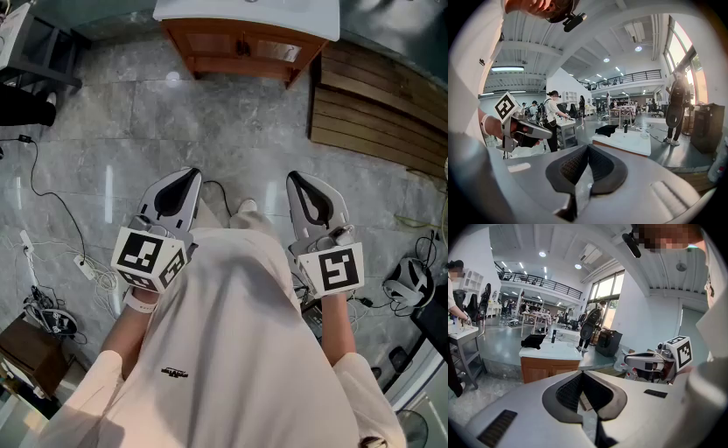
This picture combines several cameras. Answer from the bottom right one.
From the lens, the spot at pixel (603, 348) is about 2340 millimetres away.
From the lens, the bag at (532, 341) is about 597 millimetres away.
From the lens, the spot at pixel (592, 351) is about 2399 millimetres away.
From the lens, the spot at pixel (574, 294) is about 6216 millimetres away.
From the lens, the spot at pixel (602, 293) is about 4491 millimetres away.
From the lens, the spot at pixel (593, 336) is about 3198 millimetres away.
